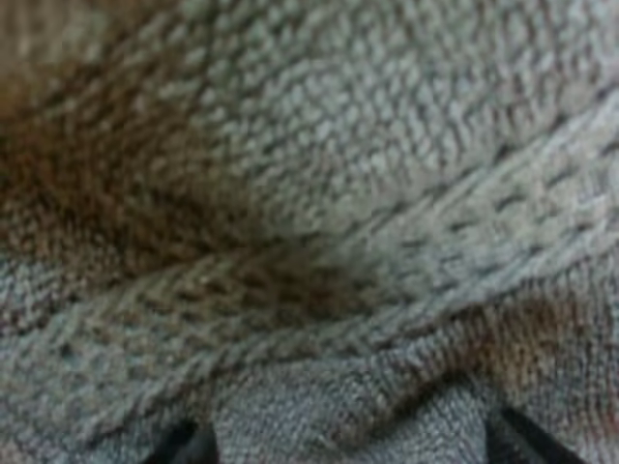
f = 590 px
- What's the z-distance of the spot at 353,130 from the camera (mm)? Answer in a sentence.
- The image puts the spot at 353,130 at a depth of 103 millimetres.
